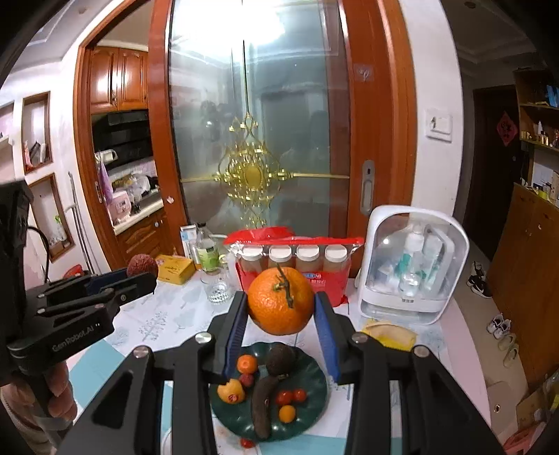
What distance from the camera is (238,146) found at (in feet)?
2.04

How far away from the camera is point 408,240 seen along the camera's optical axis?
48.6 centimetres

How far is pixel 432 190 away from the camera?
0.49 meters

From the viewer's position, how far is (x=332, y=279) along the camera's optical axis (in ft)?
1.68

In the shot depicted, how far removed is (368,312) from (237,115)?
696mm

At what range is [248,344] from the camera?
0.48 meters

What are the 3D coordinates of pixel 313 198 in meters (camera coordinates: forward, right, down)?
(0.657, 0.103, -0.132)

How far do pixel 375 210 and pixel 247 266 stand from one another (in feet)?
1.12

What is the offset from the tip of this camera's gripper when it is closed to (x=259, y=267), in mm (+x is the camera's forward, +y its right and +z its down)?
(392, -53, 30)

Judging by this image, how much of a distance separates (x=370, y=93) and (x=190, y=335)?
815mm

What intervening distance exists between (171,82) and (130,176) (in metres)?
1.36

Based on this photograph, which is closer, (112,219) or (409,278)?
(409,278)

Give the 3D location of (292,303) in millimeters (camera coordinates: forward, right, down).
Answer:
(107, 6, 33)

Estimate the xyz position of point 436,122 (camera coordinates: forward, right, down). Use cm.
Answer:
(40.1, 42.9, -32.4)

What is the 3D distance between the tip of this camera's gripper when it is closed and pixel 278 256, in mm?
375

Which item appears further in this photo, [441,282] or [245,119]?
[245,119]

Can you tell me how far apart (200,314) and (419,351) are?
0.61m

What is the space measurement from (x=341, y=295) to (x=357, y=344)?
52.0 cm

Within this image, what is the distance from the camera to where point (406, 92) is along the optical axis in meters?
0.39

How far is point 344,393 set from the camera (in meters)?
0.35

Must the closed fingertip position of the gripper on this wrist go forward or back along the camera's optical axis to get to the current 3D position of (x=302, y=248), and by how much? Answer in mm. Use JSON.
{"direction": "forward", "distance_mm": 377}

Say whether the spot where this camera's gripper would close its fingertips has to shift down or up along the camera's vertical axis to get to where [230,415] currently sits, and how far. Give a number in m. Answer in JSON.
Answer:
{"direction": "down", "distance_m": 0.306}

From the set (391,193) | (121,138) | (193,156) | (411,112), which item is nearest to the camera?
(411,112)

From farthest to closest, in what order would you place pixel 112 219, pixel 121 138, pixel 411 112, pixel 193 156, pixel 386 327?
pixel 121 138 → pixel 112 219 → pixel 193 156 → pixel 411 112 → pixel 386 327

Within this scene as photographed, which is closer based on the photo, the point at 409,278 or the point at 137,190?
the point at 409,278

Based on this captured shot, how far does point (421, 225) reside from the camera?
44.9 cm

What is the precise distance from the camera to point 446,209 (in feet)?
1.65
